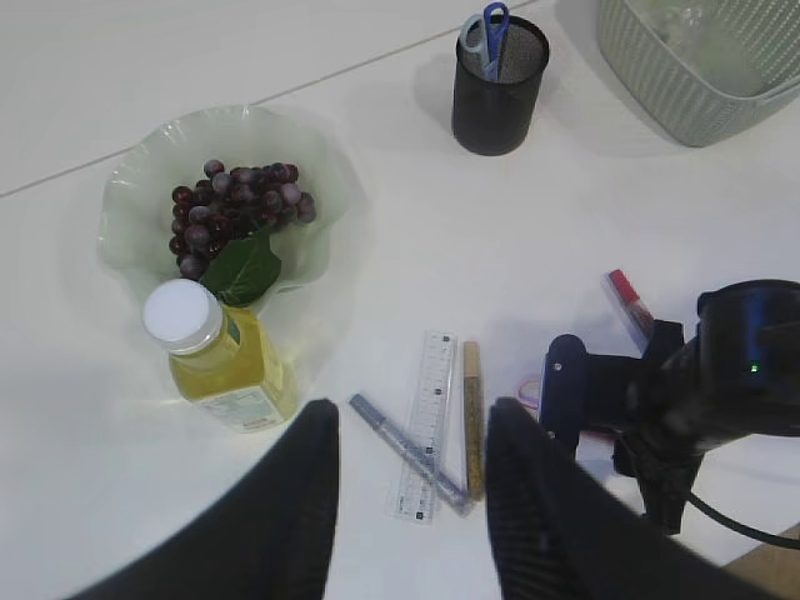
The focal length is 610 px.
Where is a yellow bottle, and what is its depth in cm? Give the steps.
Position in the image: (229, 371)
Edge pixels: (176, 383), (260, 328)
Apparent span = √((260 - 176)² + (383 - 328)²) = 100 px
Real span ≈ 6.4 cm
Depth = focal length × real span / apparent span = 610 × 6.4 / 100 = 39.0 cm
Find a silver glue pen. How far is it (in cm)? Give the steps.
Position in the image: (448, 490)
Edge pixels: (354, 396), (469, 511)
Apparent span = √((469 - 354)² + (511 - 396)²) = 163 px
Real span ≈ 12.9 cm
Depth = focal length × real span / apparent span = 610 × 12.9 / 163 = 48.3 cm
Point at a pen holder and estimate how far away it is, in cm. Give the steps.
Position in the image: (493, 111)
Edge pixels: (455, 82), (537, 88)
Apparent span = √((537 - 455)² + (88 - 82)²) = 82 px
Real span ≈ 7.4 cm
Depth = focal length × real span / apparent span = 610 × 7.4 / 82 = 55.0 cm
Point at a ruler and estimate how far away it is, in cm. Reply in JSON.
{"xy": [415, 505], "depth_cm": 48.8}
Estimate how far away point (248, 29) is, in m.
0.703
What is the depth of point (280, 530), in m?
0.075
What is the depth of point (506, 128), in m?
0.584
